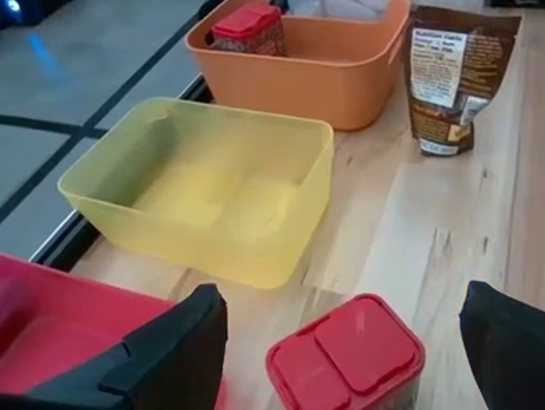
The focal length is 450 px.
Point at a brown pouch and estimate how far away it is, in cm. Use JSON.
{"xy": [458, 42], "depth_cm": 34.0}
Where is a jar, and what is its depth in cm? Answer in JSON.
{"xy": [345, 367], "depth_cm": 20.2}
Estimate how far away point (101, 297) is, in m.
0.278
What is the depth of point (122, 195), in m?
0.397
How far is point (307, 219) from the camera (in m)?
0.339
